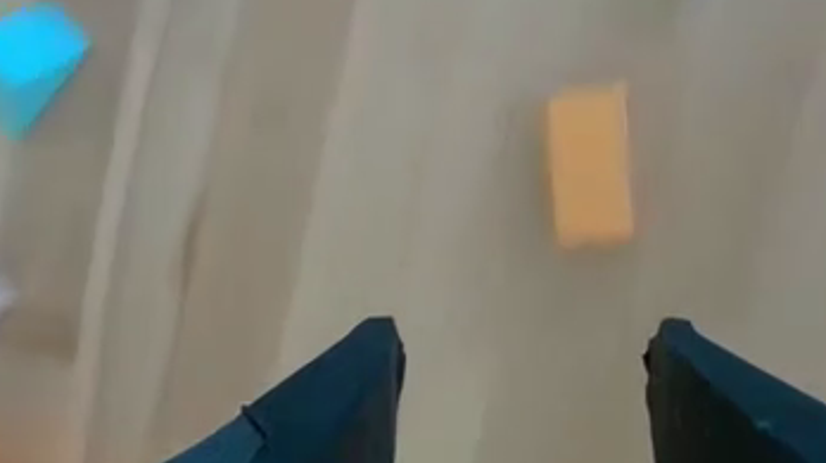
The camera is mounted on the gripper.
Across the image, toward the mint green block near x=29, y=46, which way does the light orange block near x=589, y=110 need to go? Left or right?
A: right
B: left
B
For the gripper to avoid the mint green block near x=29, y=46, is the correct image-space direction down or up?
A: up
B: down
B
